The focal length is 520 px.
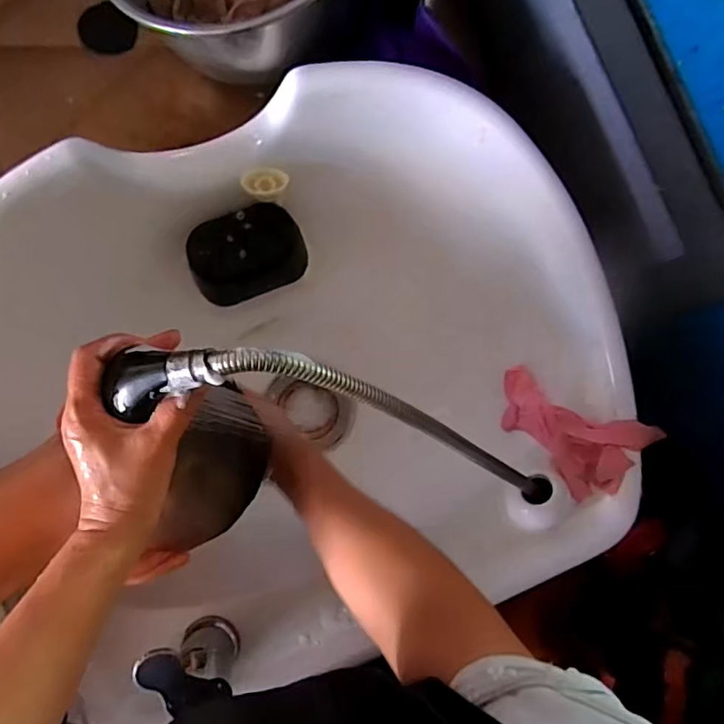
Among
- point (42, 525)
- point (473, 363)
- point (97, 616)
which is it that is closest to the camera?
point (97, 616)

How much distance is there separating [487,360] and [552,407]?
0.290ft

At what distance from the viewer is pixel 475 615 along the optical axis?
1.058 feet

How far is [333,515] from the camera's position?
0.415 metres

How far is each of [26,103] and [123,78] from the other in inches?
4.01

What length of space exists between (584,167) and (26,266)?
567 millimetres

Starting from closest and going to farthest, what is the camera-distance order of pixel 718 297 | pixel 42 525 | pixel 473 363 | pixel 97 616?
pixel 97 616 → pixel 42 525 → pixel 718 297 → pixel 473 363

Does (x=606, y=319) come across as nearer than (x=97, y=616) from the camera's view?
No

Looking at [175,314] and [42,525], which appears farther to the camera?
[175,314]

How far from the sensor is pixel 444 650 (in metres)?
0.319

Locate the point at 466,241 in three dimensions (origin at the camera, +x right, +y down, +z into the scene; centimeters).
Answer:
(11.0, -12.5, 55.6)

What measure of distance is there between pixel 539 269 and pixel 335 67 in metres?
0.265

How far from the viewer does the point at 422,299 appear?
1.963 ft

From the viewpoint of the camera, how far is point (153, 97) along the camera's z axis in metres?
0.563

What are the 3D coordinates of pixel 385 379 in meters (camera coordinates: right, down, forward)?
(0.029, 0.023, 0.629)

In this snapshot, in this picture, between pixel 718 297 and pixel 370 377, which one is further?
pixel 370 377

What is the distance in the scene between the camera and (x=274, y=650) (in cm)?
48.1

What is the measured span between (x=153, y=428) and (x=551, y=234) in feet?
1.285

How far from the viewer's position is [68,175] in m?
0.452

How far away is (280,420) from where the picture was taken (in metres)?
0.465

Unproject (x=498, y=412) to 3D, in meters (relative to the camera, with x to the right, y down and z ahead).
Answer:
(0.149, 0.056, 0.570)

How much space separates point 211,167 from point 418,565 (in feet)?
1.354

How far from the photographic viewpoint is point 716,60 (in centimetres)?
40.3
